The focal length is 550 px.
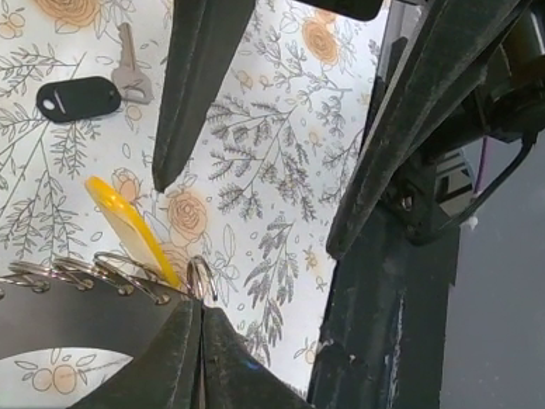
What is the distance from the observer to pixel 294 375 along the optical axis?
0.321 metres

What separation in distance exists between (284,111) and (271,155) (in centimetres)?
4.2

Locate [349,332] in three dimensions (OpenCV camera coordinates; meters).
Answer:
(0.050, 0.085, 0.367)

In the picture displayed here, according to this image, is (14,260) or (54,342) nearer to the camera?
(54,342)

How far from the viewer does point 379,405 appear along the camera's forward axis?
1.192 feet

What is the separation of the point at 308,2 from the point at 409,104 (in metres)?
0.070

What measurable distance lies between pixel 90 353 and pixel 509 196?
0.493 meters

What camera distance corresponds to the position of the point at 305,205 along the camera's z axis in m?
0.381

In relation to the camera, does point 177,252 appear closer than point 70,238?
No

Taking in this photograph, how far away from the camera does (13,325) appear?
137 mm

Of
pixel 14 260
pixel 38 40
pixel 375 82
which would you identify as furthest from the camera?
pixel 375 82

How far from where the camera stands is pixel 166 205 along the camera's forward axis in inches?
11.88

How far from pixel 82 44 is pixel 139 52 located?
0.037m

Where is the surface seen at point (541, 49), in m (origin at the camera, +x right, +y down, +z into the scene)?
(0.175, -0.100, 0.392)

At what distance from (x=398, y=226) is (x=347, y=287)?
89 mm

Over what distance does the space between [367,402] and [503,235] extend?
0.281 metres

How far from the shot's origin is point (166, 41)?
0.346 metres

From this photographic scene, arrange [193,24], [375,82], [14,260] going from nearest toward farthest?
[193,24] → [14,260] → [375,82]

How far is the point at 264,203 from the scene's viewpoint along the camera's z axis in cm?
35.5

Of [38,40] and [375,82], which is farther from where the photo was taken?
[375,82]

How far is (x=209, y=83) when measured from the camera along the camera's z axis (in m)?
0.144

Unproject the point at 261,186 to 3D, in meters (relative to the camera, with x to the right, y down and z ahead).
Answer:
(-0.007, -0.011, 0.359)

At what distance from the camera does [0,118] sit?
0.830 feet
